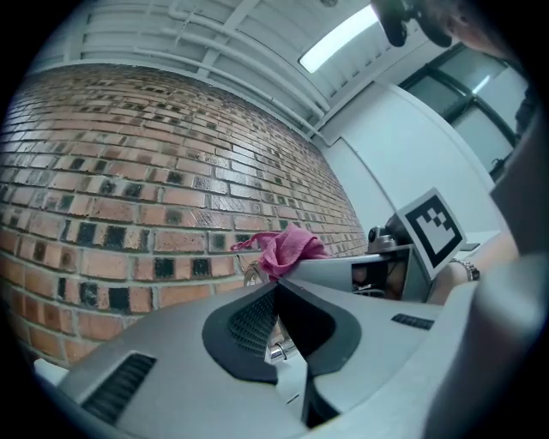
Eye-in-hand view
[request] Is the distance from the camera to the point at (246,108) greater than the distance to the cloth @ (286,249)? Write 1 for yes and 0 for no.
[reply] 1
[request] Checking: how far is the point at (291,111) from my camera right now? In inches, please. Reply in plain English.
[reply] From the viewpoint of this photo, the point at (291,111) is 49.9 inches away.
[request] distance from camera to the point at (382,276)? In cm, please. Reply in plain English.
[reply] Measured from the camera, the point at (382,276) is 9.3 centimeters away.
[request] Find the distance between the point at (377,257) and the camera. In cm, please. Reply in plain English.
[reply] Looking through the camera, the point at (377,257) is about 9.2 centimeters away.
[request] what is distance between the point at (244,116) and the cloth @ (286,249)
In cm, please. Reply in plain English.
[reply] The point at (244,116) and the cloth @ (286,249) sit about 103.7 centimeters from each other.
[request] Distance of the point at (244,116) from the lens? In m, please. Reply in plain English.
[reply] In this image, the depth of the point at (244,116) is roughly 0.786 meters.
